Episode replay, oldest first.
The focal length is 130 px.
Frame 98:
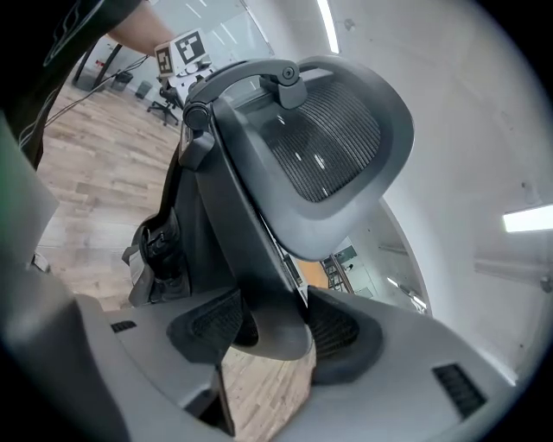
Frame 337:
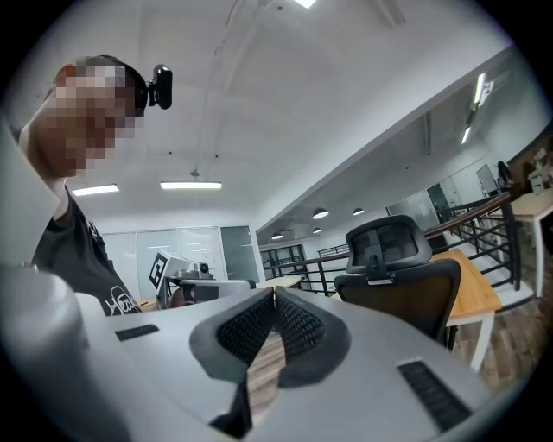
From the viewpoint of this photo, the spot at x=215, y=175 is 12.1 feet away.
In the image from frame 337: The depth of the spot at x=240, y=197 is 15.4 feet.
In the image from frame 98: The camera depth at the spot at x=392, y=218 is 6.2 feet.
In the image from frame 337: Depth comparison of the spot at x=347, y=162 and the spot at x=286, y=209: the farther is the spot at x=286, y=209.
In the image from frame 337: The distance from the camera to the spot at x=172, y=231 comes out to 10.7 feet.
